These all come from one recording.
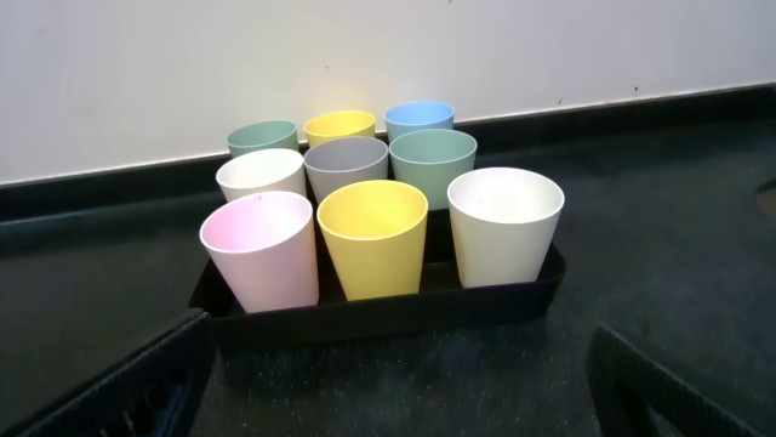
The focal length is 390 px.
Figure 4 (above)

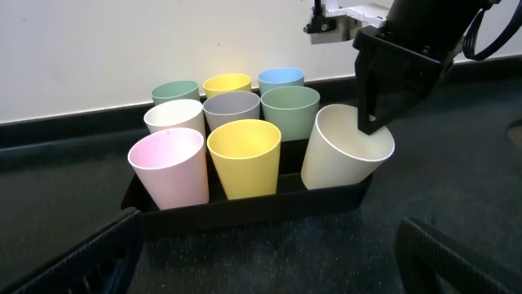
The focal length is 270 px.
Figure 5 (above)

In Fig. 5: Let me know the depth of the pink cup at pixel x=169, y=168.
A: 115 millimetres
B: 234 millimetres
B
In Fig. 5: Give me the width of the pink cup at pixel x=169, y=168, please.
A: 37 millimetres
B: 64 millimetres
B
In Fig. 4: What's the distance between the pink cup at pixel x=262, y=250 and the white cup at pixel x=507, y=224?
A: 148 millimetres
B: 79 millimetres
A
